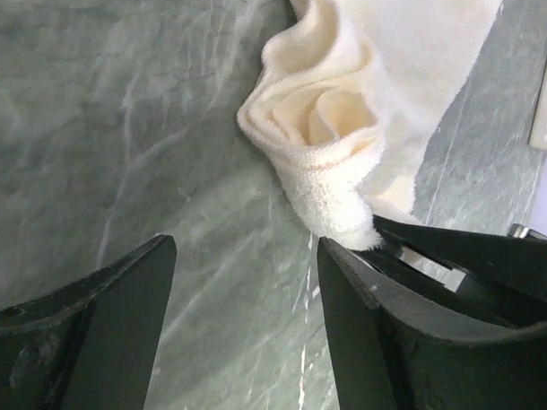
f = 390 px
- What advance is still needed to bring the fingertips level with the towel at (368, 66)? Round it. Use a full sentence.
- Ignoring sideways offset, the towel is ahead of the fingertips along the tool axis by 9 cm.
- Find the left/right offset of the towel relative to the tips of the gripper. Round it. Use a full sentence.
- The left/right gap between the gripper fingers and the towel measures 6 cm to the right.
